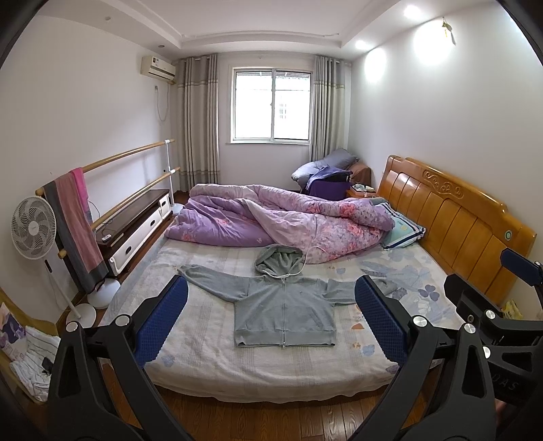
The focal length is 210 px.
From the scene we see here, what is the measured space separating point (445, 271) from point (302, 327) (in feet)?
3.506

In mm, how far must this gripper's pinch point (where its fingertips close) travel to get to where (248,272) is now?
1033

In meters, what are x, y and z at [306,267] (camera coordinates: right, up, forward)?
(0.207, -0.283, 1.187)

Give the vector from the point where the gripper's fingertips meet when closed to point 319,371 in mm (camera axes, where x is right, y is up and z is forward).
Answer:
(179, -533, 474)

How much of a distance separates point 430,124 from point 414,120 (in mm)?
266

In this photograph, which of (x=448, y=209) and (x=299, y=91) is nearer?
(x=448, y=209)

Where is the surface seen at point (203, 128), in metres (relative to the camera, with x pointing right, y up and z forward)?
(-1.136, 1.530, 3.147)

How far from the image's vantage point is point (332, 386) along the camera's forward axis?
0.566m

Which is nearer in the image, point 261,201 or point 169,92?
point 261,201

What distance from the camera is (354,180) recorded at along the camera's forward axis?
2.618 m

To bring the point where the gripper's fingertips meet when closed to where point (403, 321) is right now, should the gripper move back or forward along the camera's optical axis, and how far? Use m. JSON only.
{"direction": "back", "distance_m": 0.063}

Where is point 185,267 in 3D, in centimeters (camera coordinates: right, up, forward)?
(-49.3, -28.1, 111.0)

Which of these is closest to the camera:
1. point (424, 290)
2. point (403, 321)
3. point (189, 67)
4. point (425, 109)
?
point (403, 321)

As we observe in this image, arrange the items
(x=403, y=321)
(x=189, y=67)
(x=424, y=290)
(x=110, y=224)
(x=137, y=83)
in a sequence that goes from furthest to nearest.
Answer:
(x=189, y=67) > (x=137, y=83) > (x=110, y=224) > (x=424, y=290) > (x=403, y=321)

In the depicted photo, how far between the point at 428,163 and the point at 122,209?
3.230 metres

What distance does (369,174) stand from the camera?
8.554 ft

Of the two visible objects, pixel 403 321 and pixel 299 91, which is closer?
pixel 403 321

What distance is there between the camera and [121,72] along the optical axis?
1.498 m

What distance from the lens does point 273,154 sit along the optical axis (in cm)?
349.0

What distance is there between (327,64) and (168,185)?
3.290 meters

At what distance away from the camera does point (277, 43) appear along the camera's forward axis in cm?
227.9

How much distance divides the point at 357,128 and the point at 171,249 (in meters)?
3.119

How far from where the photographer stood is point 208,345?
0.692 m

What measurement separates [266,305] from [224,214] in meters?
0.866

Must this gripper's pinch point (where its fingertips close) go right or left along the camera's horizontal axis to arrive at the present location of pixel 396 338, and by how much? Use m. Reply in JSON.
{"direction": "right", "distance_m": 0.053}

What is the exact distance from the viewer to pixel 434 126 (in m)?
1.216

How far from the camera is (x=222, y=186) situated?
1.854m
